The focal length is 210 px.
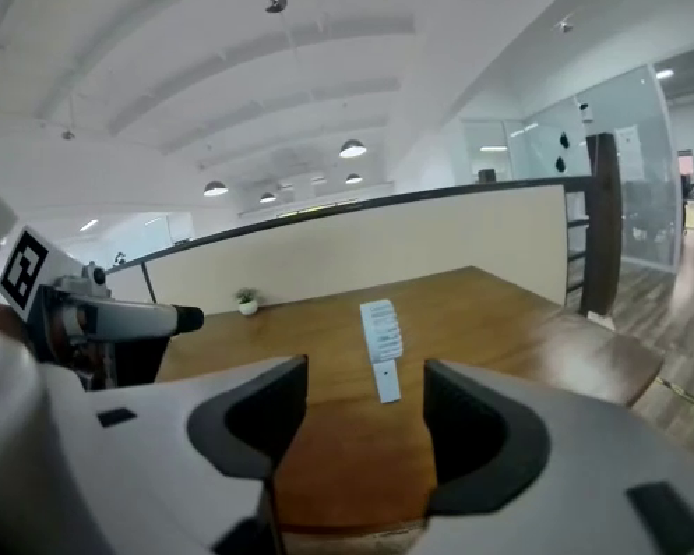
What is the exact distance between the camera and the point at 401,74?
105.48 inches

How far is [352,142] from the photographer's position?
346.1 centimetres

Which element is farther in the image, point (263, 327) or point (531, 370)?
point (263, 327)

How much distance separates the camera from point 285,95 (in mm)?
2912

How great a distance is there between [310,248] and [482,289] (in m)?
0.510

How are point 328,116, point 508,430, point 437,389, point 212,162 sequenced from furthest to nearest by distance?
point 212,162 → point 328,116 → point 437,389 → point 508,430

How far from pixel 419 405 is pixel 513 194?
762 millimetres

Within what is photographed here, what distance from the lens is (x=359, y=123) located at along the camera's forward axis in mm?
4032

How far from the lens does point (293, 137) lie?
4167 millimetres

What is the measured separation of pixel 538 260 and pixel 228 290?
1182 millimetres

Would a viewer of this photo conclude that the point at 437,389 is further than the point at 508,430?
Yes

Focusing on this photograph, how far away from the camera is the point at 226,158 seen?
13.937ft

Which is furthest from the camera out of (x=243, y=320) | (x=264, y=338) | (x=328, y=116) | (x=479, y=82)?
(x=328, y=116)

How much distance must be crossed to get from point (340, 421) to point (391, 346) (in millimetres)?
121

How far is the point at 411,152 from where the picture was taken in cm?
380.7

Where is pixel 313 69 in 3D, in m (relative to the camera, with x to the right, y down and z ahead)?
(-0.612, -3.299, 2.427)

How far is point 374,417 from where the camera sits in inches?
9.21

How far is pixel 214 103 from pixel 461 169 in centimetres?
434.5

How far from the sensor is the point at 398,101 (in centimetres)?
318.5

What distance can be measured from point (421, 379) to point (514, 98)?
4543 mm

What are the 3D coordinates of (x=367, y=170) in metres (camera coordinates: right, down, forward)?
(0.575, -3.064, 5.545)

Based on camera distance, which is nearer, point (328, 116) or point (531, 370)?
point (531, 370)

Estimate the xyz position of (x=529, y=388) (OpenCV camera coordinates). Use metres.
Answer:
(0.072, 0.047, 0.063)
